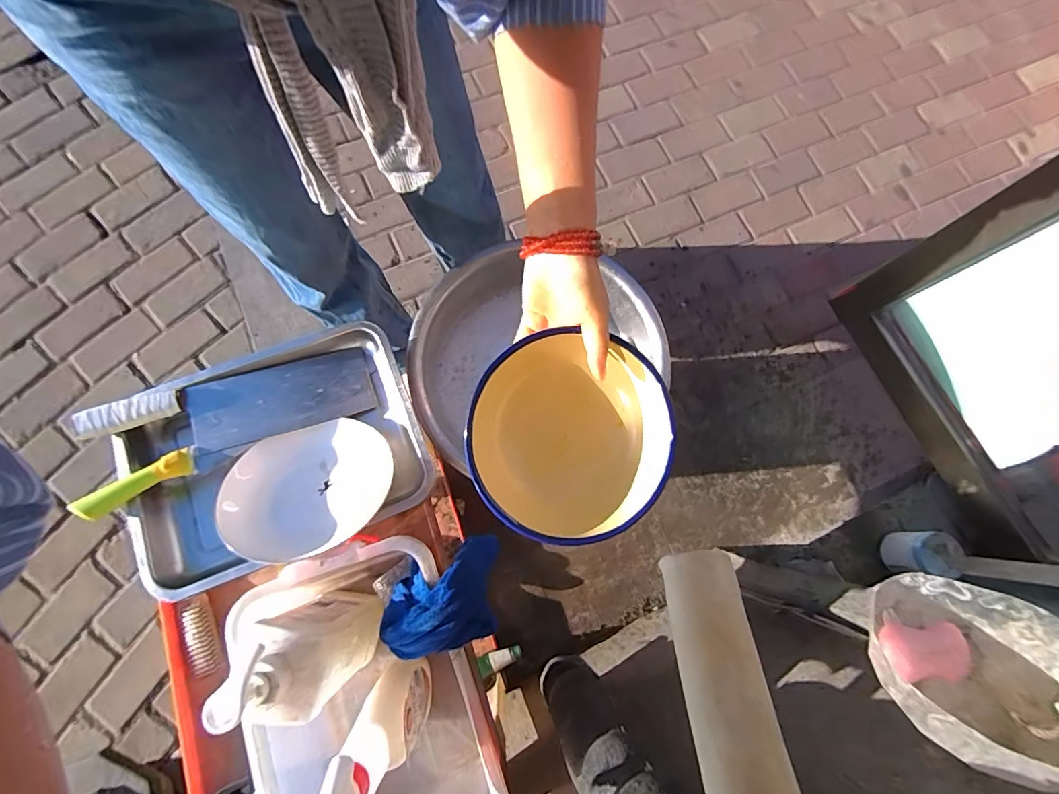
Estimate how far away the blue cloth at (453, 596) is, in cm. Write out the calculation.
Edge pixels: (494, 535), (395, 656)
True size ≈ 17.0 cm
Size in pixels = √((494 - 395)² + (656 - 535)²) = 156 px
Focal length ≈ 480 px
Depth = focal length · true size / size in pixels = 480 · 17.0 / 156 = 52.3 cm
